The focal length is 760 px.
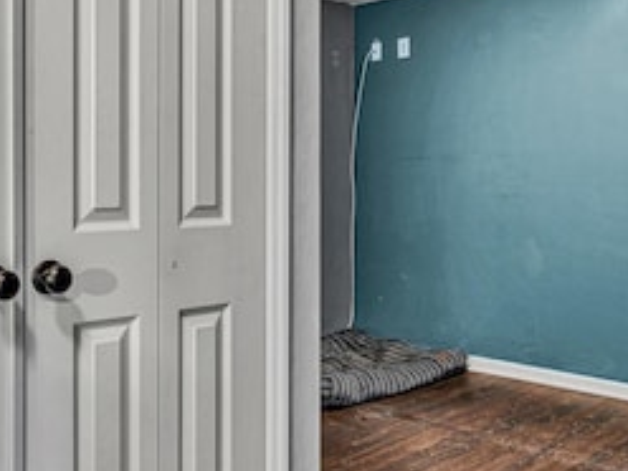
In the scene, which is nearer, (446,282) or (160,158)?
(160,158)

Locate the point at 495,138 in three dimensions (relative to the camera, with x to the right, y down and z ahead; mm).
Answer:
(1005, -558, 4325)

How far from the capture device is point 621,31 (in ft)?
12.5

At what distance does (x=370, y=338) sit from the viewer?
4.83m

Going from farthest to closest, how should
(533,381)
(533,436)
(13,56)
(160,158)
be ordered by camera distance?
(533,381)
(533,436)
(160,158)
(13,56)

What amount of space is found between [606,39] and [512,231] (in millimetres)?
1117

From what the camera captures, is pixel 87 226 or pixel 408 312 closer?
pixel 87 226

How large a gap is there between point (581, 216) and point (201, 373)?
9.61 ft

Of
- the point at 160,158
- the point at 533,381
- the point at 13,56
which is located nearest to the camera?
the point at 13,56

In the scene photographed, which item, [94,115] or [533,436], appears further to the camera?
[533,436]

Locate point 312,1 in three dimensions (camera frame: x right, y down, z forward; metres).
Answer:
(-0.01, -0.57, 1.82)

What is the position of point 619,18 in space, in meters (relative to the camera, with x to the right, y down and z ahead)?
(1.50, -1.08, 3.82)

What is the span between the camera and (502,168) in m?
4.31

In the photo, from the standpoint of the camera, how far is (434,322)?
15.3 ft

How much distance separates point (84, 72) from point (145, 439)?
2.39ft

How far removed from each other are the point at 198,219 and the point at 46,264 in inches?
14.1

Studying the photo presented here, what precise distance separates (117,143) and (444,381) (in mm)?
3166

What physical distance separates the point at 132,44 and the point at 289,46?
1.39 feet

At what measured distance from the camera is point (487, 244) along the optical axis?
4.41 meters

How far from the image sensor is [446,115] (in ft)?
14.8

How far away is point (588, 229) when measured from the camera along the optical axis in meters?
4.02

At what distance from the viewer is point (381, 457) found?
3101 millimetres

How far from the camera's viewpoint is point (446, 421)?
3560 millimetres
